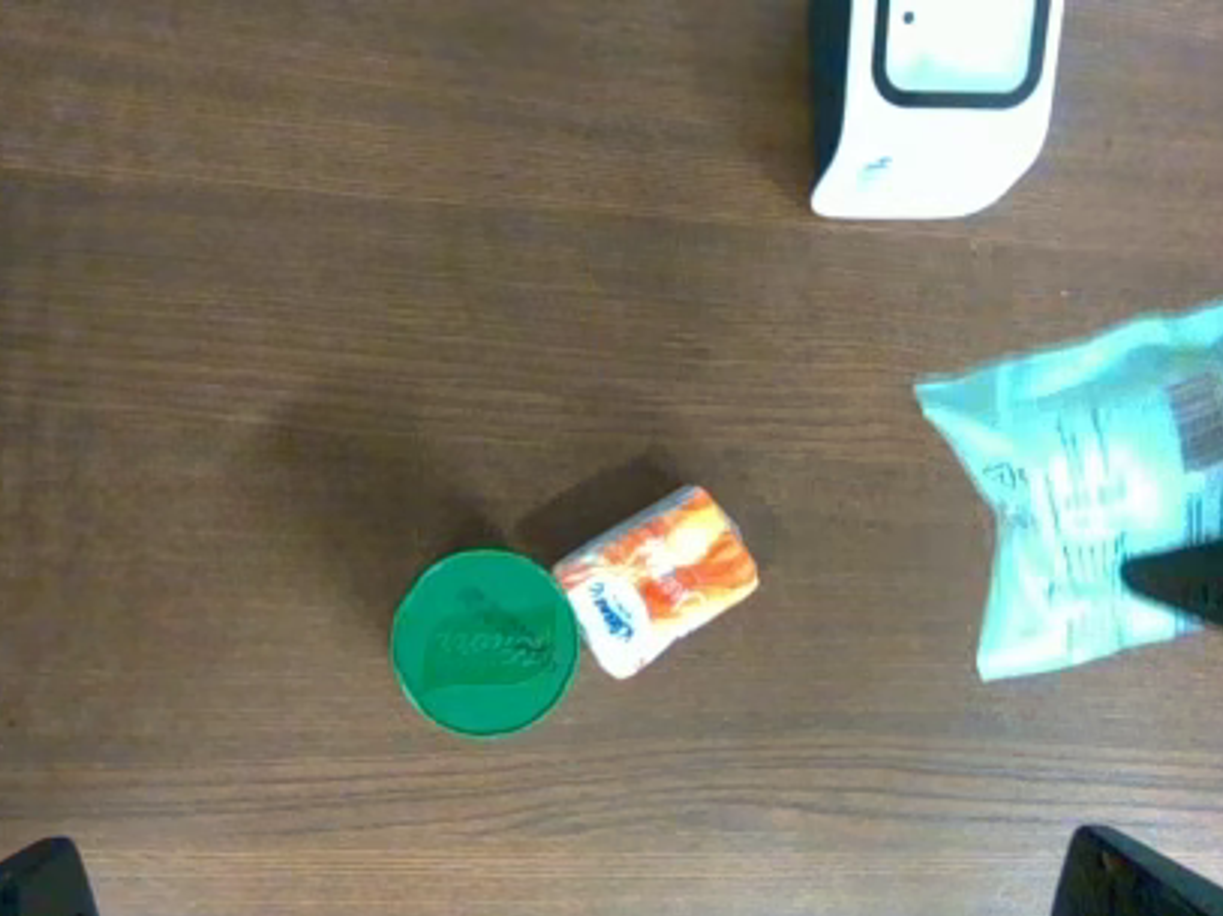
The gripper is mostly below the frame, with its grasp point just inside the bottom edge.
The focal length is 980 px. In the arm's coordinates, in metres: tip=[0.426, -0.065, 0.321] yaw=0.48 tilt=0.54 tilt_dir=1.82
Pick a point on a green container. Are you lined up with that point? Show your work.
Green container: at (482, 620)
Spot straight below the gripper: (481, 685)
Offset right in the image ≈ 0.000 m
Offset up in the image ≈ 0.022 m
Image right, in the arm's axes = (cos(yaw), sin(yaw)) = (cos(0.48), sin(0.48)) = (0.887, 0.462)
Image up, in the arm's axes = (-sin(yaw), cos(yaw)) = (-0.462, 0.887)
Move = offset right · image right + offset up · image up = 0.000 · (0.887, 0.462) + 0.022 · (-0.462, 0.887) = (-0.010, 0.020) m
Goal = tip + move = (0.426, -0.065) + (-0.010, 0.020) = (0.416, -0.045) m
Distance to move = √((-0.010)² + 0.020²) = 0.022 m
Lined up (within 0.02 m)? 0.022 ≥ 0.02, so no
